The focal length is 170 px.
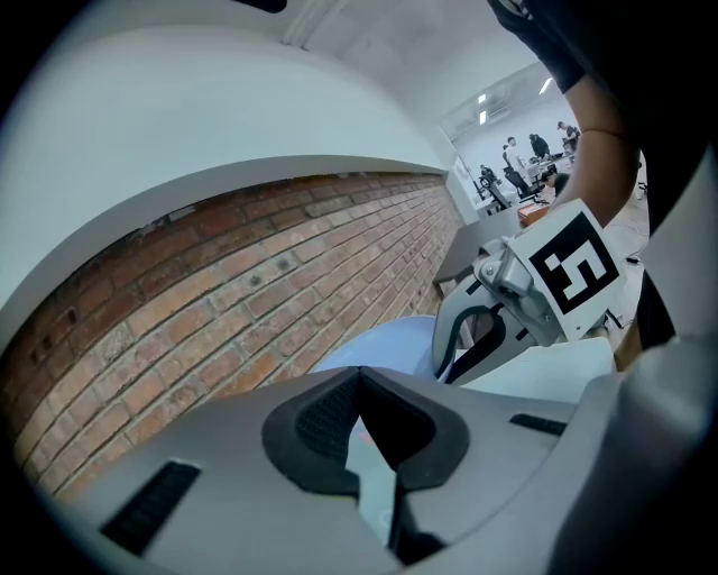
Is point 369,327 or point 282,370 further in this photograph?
point 369,327

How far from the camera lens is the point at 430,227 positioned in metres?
1.248

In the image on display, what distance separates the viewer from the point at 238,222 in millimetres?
392

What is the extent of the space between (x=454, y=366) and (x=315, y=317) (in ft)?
1.291

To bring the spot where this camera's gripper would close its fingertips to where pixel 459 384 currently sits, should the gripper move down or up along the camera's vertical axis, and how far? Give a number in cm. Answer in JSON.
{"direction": "down", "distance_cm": 5.6}

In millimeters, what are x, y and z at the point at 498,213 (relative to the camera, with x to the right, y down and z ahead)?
(1483, -733, 1442)

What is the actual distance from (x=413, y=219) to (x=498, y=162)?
4.933 meters

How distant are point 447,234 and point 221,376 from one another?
5.958ft

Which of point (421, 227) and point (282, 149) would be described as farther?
point (421, 227)

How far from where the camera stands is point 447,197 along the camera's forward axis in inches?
79.34

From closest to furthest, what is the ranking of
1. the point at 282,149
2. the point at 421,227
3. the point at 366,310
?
the point at 282,149 < the point at 366,310 < the point at 421,227

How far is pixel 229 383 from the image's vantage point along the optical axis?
29.5 cm

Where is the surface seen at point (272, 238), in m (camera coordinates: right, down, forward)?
(-0.254, -0.126, 0.448)

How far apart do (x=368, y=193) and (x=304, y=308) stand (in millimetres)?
669

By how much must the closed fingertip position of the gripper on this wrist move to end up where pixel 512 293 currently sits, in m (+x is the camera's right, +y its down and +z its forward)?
(0.123, -0.044, 0.007)

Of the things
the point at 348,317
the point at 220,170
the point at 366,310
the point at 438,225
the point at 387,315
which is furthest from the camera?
the point at 438,225

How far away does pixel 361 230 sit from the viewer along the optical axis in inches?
27.88

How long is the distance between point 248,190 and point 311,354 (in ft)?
1.710

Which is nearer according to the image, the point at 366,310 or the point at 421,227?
the point at 366,310

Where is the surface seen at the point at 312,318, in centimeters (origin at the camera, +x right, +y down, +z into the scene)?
(-13.7, 10.4, 47.1)

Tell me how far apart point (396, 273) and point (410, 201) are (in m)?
0.659

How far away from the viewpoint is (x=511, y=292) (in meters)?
0.117

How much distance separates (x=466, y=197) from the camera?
2.210 m

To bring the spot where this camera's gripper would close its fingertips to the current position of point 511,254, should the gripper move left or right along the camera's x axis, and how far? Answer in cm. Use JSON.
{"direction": "right", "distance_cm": 10.6}

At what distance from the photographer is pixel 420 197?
1.297 meters

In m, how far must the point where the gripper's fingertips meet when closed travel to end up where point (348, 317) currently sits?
0.450

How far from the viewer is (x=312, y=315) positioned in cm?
47.4
